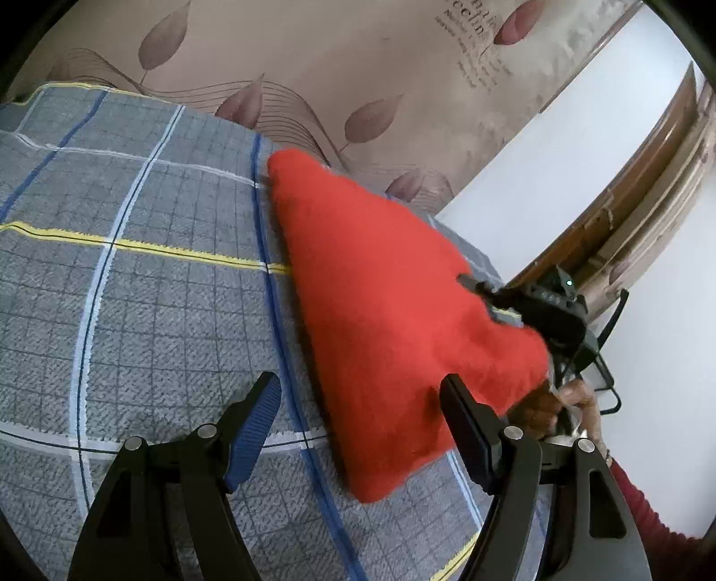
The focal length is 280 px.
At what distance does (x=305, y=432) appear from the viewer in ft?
0.396

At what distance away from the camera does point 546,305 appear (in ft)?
0.694

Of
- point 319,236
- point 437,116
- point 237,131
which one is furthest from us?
point 437,116

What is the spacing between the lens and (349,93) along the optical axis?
0.256m

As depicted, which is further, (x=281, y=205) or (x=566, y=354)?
(x=566, y=354)

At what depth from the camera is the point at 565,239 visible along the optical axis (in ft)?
2.360

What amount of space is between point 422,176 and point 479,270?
22.6 cm

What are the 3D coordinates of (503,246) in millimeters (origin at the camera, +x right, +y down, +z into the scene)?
(384, -146, 650)

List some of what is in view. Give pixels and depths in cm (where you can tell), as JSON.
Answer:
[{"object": "red knitted garment", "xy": [381, 304]}, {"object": "grey plaid blanket", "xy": [148, 277], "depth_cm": 11.4}, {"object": "white wall", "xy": [560, 143], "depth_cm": 39.4}]

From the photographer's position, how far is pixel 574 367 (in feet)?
0.719

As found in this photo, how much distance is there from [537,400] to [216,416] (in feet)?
0.889

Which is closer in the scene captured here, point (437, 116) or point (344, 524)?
point (344, 524)

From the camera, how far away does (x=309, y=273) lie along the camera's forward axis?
0.156 metres

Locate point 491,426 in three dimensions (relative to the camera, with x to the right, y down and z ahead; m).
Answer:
(0.043, 0.040, 0.075)

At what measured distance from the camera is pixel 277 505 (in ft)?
0.290

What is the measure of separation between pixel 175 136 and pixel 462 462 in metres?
0.380

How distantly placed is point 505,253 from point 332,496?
744 mm

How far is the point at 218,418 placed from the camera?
9.9 cm
